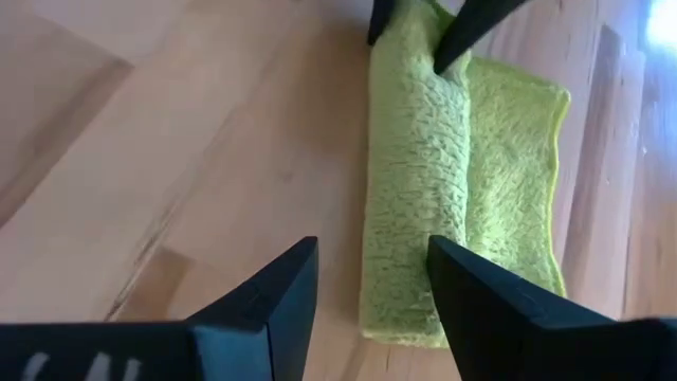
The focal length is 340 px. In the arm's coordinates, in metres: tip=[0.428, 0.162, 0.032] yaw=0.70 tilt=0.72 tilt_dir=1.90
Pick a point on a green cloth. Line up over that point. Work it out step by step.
Green cloth: pixel (463, 123)
Spot straight below the gripper: (338, 261)
Offset right in the picture ≈ 0.044 m
Offset up in the picture ≈ 0.056 m
Picture right, in the arm's axes = (cos(yaw), sin(yaw)) = (cos(0.70), sin(0.70)) = (0.765, 0.644)
Picture up, in the arm's axes = (-sin(yaw), cos(yaw)) = (-0.644, 0.765)
Move = offset right × picture right + offset up × picture up = 0.044 × (0.765, 0.644) + 0.056 × (-0.644, 0.765) = (-0.002, 0.071) m
Target = tip + move = (0.428, 0.162) + (-0.002, 0.071) = (0.426, 0.233) m
Length of the move = √((-0.002)² + 0.071²) = 0.071 m
Lined up before moving (within 0.02 m)? 0.071 ≥ 0.02, so no
